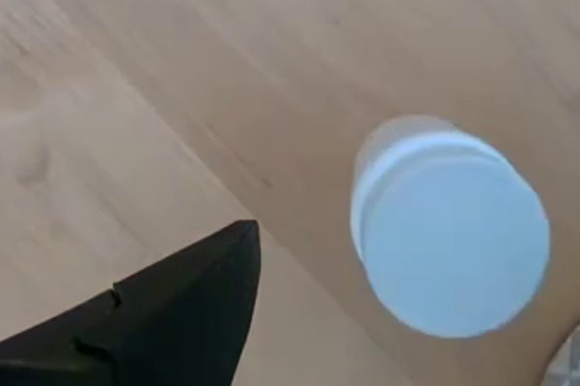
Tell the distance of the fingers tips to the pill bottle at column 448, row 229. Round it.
Around 1 centimetre, I'd say.
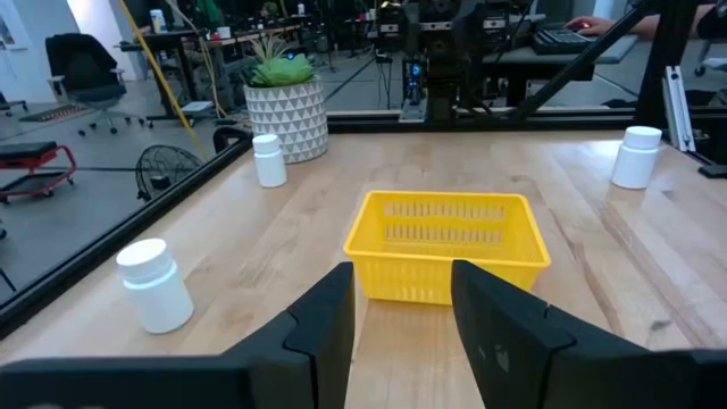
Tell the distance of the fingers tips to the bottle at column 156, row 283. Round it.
Around 25 centimetres, I'd say.
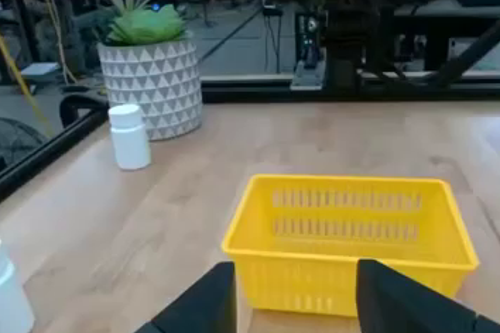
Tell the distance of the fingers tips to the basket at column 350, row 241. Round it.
Around 27 centimetres, I'd say.
